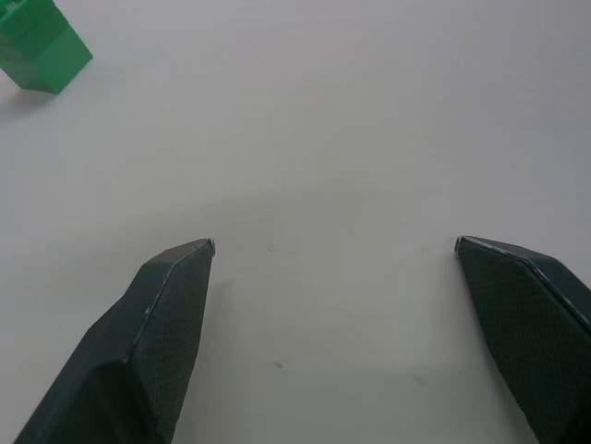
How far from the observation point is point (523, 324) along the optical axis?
72 mm

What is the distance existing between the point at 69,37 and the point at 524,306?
0.755ft

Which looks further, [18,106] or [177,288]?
[18,106]

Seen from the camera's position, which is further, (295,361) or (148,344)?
(295,361)

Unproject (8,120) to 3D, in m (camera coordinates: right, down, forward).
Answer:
(-0.145, -0.052, 0.181)

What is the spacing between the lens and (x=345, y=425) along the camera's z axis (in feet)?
0.276

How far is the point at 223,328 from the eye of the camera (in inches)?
3.90

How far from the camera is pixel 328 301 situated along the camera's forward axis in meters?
0.100

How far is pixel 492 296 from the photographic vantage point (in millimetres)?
83

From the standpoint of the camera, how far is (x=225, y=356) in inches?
3.72

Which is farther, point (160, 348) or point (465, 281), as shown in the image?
point (465, 281)

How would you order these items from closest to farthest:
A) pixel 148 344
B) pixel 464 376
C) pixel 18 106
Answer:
pixel 148 344
pixel 464 376
pixel 18 106

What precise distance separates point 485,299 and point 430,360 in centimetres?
2.0

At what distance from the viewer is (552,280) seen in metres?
0.067

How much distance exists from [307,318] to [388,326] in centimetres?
2.1

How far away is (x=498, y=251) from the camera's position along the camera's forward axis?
0.271 feet

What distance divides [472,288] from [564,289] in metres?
0.029

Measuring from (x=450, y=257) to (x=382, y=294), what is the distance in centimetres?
2.2

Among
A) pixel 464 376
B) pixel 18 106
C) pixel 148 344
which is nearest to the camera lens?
pixel 148 344

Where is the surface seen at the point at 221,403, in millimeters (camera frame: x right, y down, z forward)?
(-18, 44, 88)

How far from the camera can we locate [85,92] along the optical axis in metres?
0.185

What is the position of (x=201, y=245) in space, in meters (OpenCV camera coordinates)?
(-0.024, 0.006, 0.092)

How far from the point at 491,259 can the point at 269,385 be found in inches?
2.41
